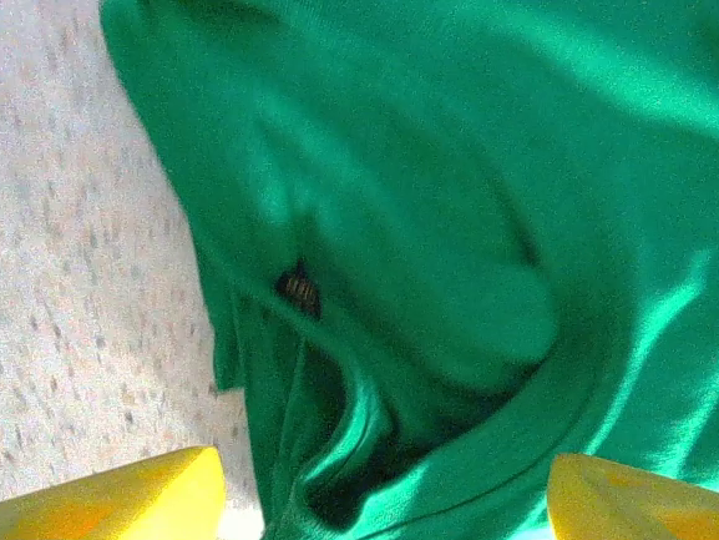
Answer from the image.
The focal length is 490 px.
To drop the green cloth at (520,193) out of the shot soonest, which way should the camera pan, left or right?
left
Would the green cloth at (520,193) be cut away before the middle if you cropped the photo bit by bit from its left side?
no
